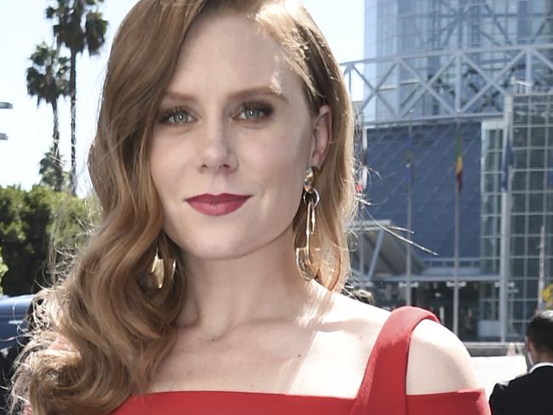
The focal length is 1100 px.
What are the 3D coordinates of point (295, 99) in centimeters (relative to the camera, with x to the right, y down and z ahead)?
(4, -21, 215)

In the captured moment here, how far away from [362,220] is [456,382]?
676 mm

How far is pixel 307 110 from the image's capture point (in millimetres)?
2195

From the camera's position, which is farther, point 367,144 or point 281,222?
point 367,144

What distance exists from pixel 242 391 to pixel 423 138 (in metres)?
73.0

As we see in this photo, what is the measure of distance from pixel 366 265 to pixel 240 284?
6842 centimetres

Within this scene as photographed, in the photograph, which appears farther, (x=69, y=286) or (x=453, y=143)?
(x=453, y=143)

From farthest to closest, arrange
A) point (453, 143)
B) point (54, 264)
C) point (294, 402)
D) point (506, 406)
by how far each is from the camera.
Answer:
point (453, 143)
point (506, 406)
point (54, 264)
point (294, 402)

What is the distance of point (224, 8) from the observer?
213cm

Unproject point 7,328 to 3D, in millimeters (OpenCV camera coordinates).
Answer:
(-1851, 833, 7551)

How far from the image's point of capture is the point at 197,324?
89.9 inches

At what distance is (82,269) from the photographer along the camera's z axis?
2.30 meters

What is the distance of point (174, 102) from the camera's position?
7.02ft

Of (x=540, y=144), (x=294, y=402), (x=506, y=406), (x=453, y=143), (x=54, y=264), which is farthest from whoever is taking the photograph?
(x=453, y=143)

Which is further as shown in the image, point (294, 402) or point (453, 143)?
point (453, 143)

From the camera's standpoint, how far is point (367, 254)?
227 ft

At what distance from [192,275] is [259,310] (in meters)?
0.18

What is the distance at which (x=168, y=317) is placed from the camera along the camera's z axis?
228 centimetres

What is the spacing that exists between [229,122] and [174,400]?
536mm

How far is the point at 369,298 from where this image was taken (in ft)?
25.6

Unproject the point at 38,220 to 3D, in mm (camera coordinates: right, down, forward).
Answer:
(-7367, 409, 34031)

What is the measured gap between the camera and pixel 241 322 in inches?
87.9

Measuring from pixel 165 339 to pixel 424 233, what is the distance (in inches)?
2679
